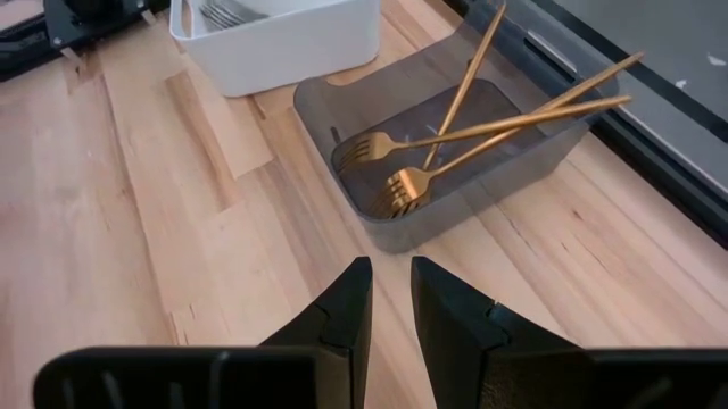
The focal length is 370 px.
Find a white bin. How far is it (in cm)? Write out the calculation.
Location: (314, 40)
Opposite edges: (185, 48), (378, 48)
Size in pixels = 378 - 185 = 193 px
Actual size ≈ 17.9 cm
Depth = focal length · actual size / size in pixels = 370 · 17.9 / 193 = 34.3 cm
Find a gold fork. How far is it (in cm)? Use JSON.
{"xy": [403, 194], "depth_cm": 28.0}
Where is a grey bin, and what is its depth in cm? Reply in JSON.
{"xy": [539, 58], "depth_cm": 29.0}
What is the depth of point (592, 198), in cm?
29.0
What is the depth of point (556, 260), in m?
0.27
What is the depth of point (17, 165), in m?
0.39
